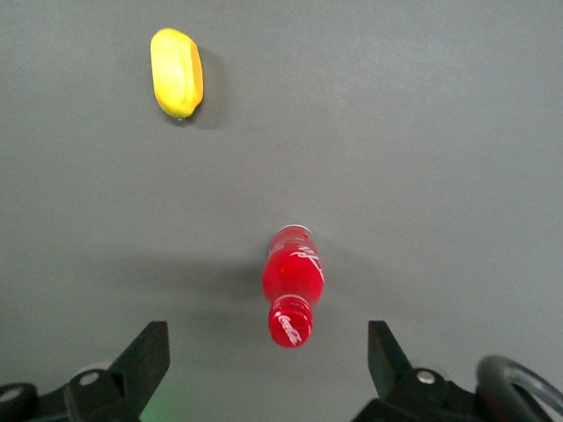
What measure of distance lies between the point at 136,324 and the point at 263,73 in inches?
12.86

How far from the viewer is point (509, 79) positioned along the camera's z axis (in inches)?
13.87

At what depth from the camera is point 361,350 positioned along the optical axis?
406 millimetres

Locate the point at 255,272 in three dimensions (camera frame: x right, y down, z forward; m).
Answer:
(-0.035, 0.070, 0.392)

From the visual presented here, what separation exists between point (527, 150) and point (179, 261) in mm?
405

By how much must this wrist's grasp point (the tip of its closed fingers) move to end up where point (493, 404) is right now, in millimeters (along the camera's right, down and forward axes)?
(62, -4, -70)

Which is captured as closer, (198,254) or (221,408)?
(198,254)

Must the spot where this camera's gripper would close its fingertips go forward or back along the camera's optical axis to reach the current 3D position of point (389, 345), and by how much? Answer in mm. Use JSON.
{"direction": "back", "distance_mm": 41}

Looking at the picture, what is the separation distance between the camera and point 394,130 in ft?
1.191

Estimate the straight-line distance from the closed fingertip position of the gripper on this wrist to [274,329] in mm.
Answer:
53

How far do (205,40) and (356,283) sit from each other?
1.028 ft

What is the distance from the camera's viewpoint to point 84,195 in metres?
0.381

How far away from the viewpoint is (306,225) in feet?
1.252

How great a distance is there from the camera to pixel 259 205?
0.379m

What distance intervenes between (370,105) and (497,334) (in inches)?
12.20

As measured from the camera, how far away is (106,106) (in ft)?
1.195

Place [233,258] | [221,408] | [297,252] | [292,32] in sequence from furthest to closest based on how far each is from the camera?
[221,408] → [233,258] → [292,32] → [297,252]

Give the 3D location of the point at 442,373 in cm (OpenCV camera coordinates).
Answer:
(19.2, 19.8, 41.0)

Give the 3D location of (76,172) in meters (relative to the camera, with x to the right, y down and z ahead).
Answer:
(-0.234, -0.043, 0.377)

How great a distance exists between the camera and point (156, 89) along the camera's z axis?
1.047 ft

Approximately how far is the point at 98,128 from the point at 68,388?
338mm

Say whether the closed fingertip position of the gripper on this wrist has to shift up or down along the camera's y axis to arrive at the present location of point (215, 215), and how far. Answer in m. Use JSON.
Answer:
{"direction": "up", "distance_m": 0.048}

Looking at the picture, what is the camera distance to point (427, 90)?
0.355 metres

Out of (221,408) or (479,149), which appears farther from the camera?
(221,408)

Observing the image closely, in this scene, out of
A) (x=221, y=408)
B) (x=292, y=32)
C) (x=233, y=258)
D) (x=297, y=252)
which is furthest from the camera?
(x=221, y=408)

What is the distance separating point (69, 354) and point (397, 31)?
0.532 meters
